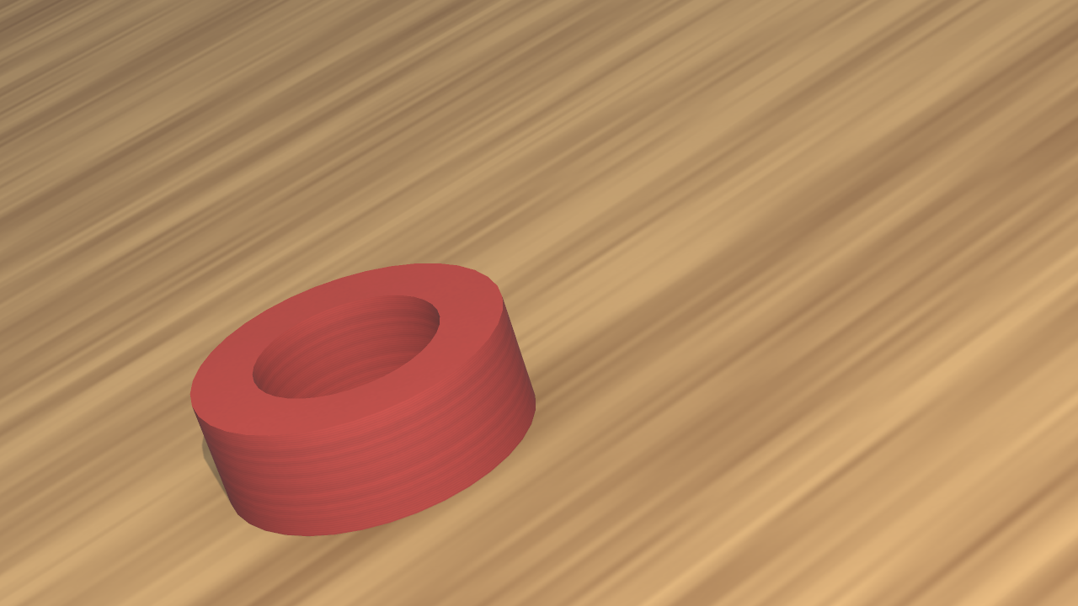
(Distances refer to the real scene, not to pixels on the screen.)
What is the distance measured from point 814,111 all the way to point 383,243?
86 mm

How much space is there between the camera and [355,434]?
41.4 centimetres

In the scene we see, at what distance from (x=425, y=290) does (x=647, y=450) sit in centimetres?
5.2

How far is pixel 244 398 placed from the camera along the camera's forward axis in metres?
0.430

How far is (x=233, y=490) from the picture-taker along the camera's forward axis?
43.2cm

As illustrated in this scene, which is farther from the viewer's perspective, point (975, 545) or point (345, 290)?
point (345, 290)

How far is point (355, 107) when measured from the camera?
58.5 centimetres

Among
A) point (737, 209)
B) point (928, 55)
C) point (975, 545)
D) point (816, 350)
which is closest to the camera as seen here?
point (975, 545)

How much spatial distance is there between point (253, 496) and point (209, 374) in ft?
0.084

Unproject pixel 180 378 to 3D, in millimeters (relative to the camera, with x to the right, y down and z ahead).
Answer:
(-65, 14, 489)

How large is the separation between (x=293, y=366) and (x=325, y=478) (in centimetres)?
3.8

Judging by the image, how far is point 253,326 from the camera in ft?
1.488

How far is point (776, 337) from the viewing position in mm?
438

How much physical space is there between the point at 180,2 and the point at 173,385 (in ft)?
0.720

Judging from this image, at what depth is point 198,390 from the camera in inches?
17.23

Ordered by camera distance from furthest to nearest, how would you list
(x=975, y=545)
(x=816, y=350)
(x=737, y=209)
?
(x=737, y=209) → (x=816, y=350) → (x=975, y=545)

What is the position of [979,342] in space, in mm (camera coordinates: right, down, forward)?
(69, 6, 418)

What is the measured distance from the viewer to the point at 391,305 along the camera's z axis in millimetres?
450

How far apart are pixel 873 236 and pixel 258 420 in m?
0.112

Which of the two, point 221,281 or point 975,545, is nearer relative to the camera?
point 975,545

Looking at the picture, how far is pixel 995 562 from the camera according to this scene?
36.4 centimetres

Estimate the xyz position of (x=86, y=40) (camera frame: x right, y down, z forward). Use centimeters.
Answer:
(-11.5, -6.6, 68.0)

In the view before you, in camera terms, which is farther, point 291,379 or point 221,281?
point 221,281
